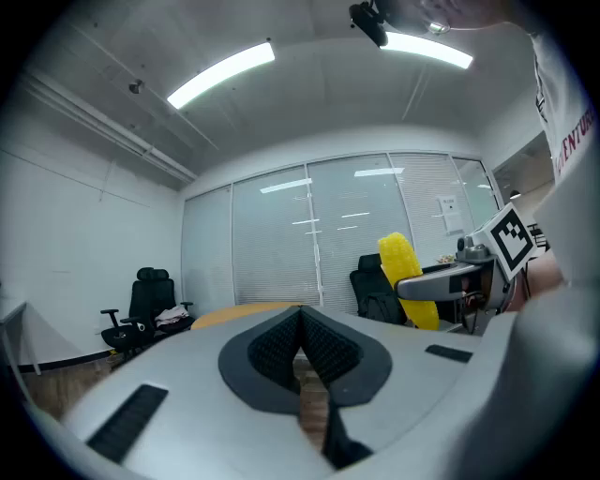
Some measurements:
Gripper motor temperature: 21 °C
What's the camera's distance to the point seen at (405, 272)?

0.16 meters

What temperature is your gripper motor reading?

My gripper motor is reading 21 °C.

Give me the range from the camera to the spot at (213, 253).

1.81 meters

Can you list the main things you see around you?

Office chairs, glass partition, ceiling lights, tables, square marker

Verify: the spot at (277, 302) has smaller depth from the camera than the spot at (292, 108).

yes

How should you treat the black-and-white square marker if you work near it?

Keep it uncovered and avoid bumping it.

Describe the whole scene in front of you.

I'm in an indoor room with white walls, long ceiling lights and a glass partition with blinds behind part of it. Black office chairs stand near the partition, and a bright yellow object is in front of one on the right. A person is partly visible at the right edge, near a black-and-white square marker.

